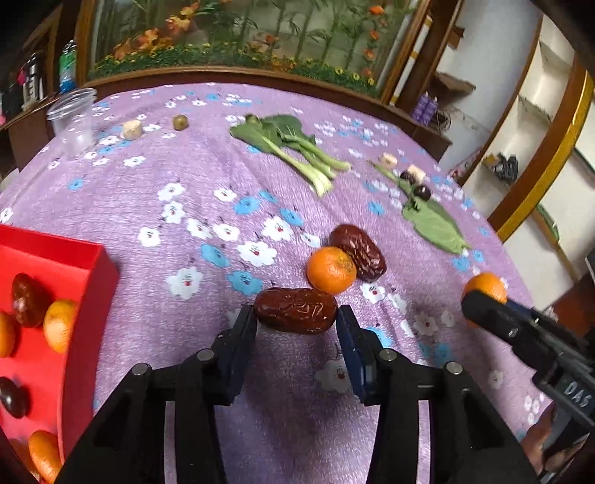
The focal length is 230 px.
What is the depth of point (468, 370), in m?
0.143
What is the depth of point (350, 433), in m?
0.100
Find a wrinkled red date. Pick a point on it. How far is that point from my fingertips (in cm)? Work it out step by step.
Where the fingertips would meet: at (296, 310), depth ≈ 13.1 cm
Wrinkled red date: at (304, 311), depth ≈ 11.6 cm
Ahead = object depth − fingertip depth = 11.6 − 13.1 = -1.5 cm
Right of the fingertips ≈ 0.4 cm
Down from the fingertips ≈ -0.3 cm
Distance = √(ahead² + right² + down²) = √((-1.5)² + 0.4² + (-0.3)²) = 1.6 cm
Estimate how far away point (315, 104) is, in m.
0.484
